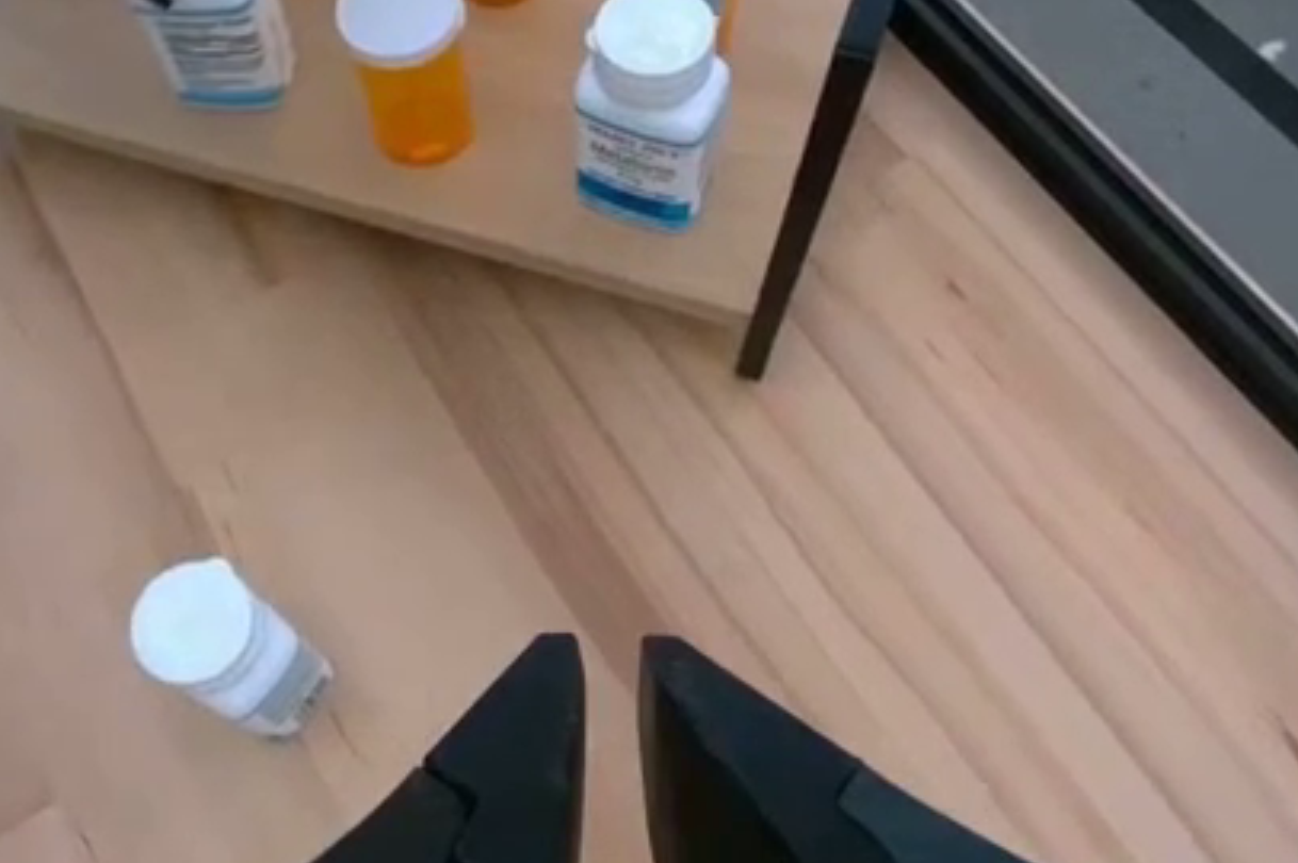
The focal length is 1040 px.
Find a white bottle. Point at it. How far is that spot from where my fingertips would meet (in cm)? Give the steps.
Where the fingertips would meet: at (617, 669), depth ≈ 10.9 cm
White bottle: at (650, 78), depth ≈ 33.1 cm
Forward = object depth - fingertip depth = 33.1 - 10.9 = 22.2 cm
Right of the fingertips ≈ 3.2 cm
Down from the fingertips ≈ -15.1 cm
Distance = √(forward² + right² + down²) = √(22.2² + 3.2² + (-15.1)²) = 27.0 cm
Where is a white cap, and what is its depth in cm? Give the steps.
Location: (394, 4)
Edge pixels: (337, 12), (465, 12)
Apparent size = 465 - 337 = 128 px
Actual size ≈ 4.6 cm
Distance from the camera = focal length × actual size / apparent size = 1040 × 4.6 / 128 = 37.4 cm
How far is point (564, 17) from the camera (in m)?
0.446
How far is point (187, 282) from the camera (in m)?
0.464
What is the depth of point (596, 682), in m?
0.389
